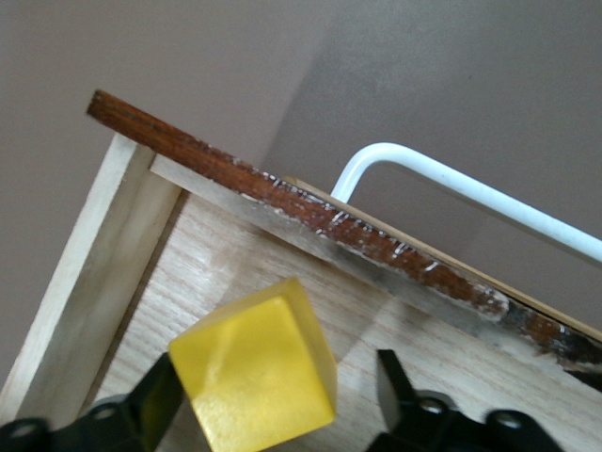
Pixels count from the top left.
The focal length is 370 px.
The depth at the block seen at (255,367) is thirteen centimetres.
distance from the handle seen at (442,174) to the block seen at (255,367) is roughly ten centimetres
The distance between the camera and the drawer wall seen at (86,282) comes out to fourteen centimetres.
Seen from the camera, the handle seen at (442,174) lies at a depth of fourteen centimetres.
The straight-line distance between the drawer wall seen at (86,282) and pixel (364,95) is twenty-two centimetres.
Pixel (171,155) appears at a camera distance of eleven centimetres.
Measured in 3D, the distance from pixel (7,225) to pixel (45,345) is twenty-five centimetres.
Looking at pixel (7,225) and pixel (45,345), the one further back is pixel (7,225).
